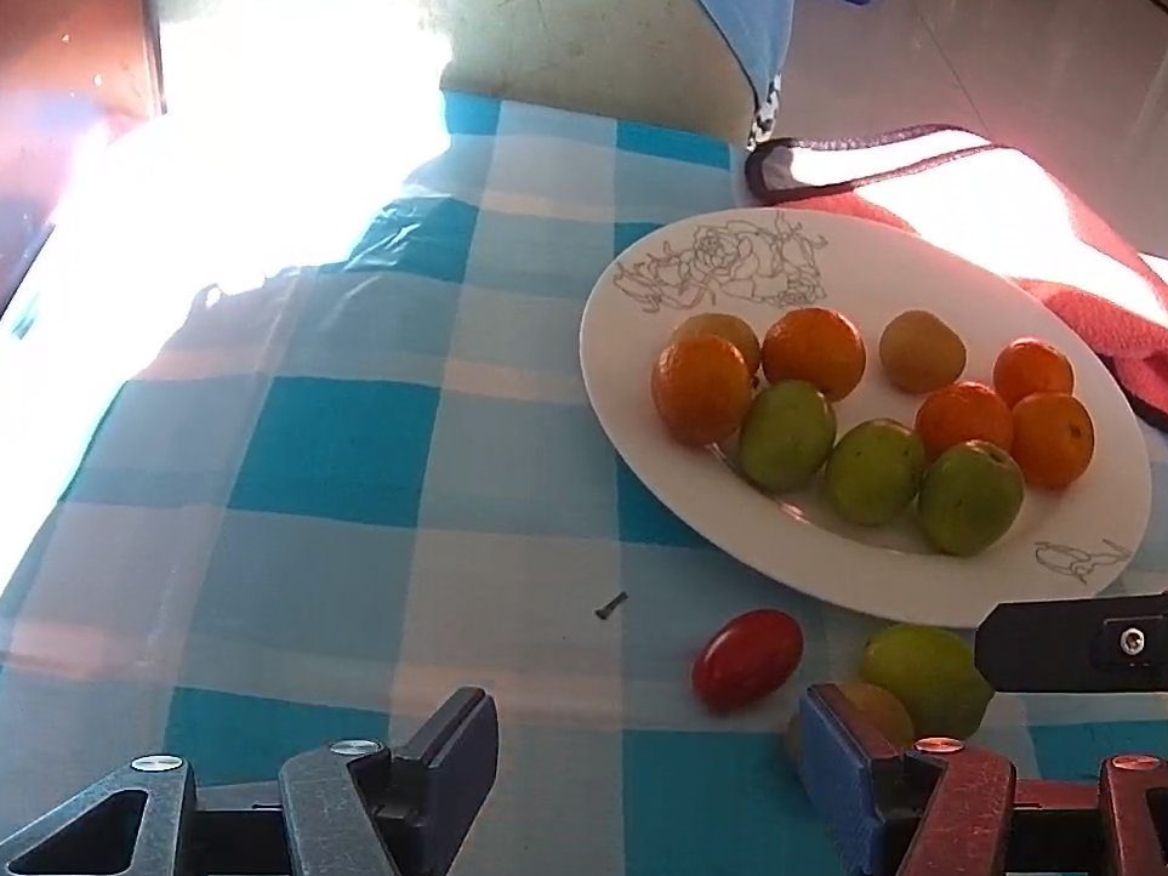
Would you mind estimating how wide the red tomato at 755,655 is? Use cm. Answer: 2.0 cm
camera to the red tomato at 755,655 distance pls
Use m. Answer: 0.219 m
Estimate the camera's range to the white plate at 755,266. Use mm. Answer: 348 mm
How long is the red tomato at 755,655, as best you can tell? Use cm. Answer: 3.1 cm
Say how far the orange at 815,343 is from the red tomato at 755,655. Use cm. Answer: 11.1 cm
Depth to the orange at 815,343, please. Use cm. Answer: 28.3 cm
